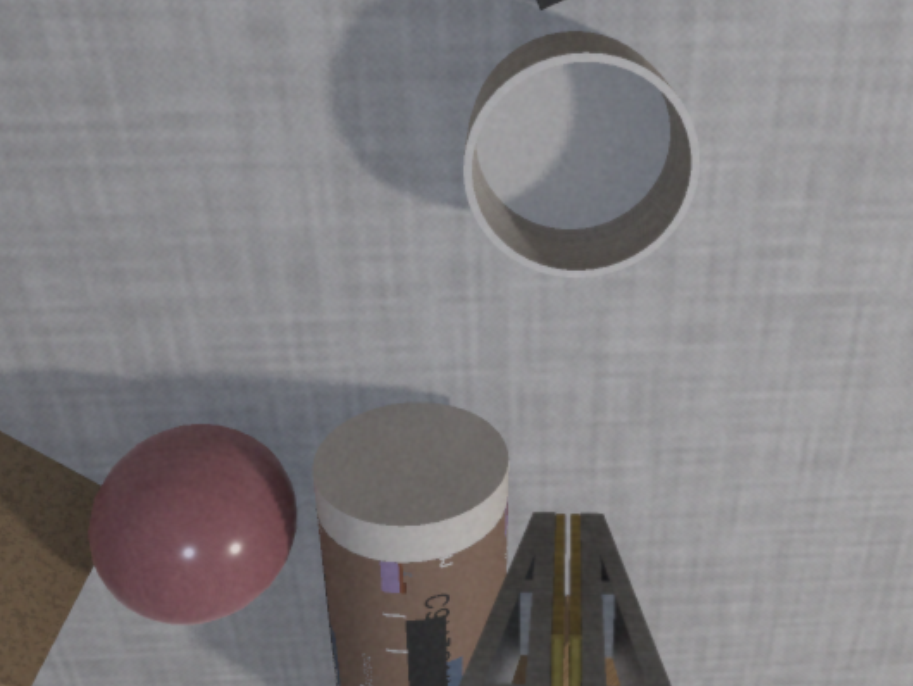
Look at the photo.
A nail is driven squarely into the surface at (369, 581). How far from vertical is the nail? 22°
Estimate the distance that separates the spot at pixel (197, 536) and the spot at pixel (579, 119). 18cm
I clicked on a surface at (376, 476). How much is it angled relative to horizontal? 90°
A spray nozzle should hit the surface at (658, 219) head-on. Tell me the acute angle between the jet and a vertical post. 89°
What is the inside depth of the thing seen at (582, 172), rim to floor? 3cm
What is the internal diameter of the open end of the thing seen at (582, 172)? 6cm
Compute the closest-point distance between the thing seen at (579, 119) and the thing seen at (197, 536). 11cm
